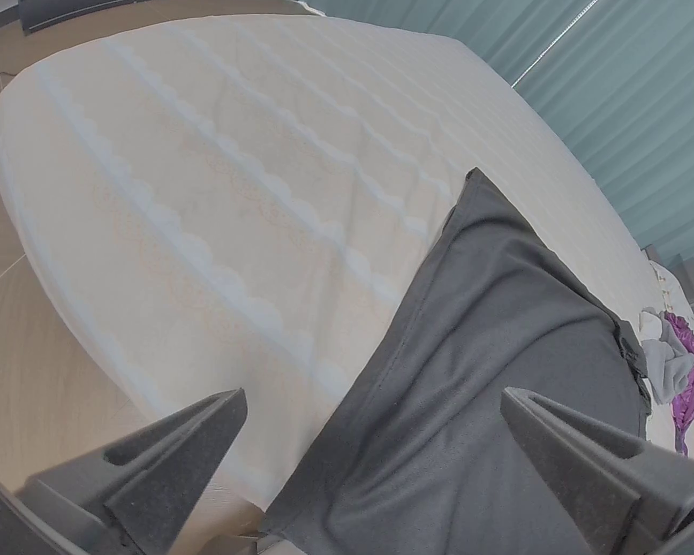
The spot at (588, 130) is at a depth of 101.5 centimetres.
The range from the camera to the spot at (507, 485) is 17.5 centimetres.
The camera's distance to the spot at (288, 292) comes out to 17.5 centimetres.
